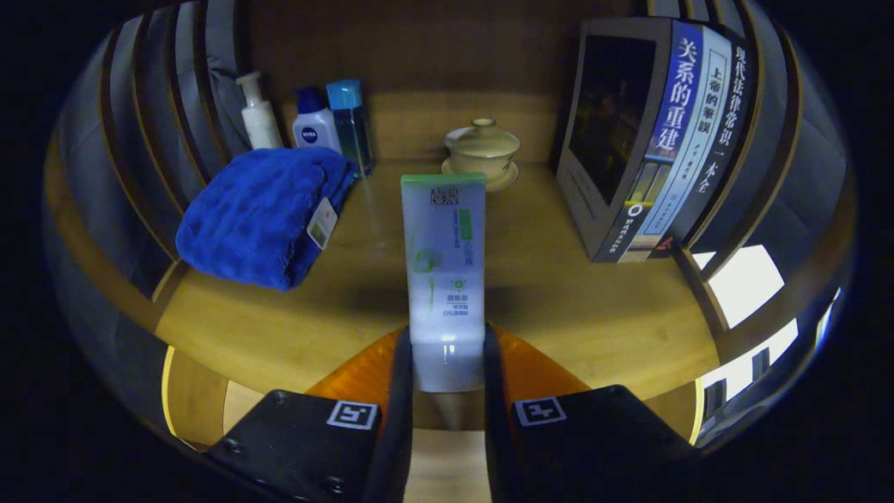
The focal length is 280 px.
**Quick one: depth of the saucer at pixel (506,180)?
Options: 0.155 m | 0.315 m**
0.315 m

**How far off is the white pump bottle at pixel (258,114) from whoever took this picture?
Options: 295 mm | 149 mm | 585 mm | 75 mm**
295 mm

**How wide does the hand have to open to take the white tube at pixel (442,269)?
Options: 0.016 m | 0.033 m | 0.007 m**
0.033 m

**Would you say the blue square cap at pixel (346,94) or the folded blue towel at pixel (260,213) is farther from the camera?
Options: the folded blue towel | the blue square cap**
the blue square cap

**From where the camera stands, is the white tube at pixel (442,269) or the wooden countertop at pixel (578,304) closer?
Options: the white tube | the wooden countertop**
the white tube

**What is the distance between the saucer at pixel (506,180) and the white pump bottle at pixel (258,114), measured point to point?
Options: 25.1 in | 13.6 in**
13.6 in

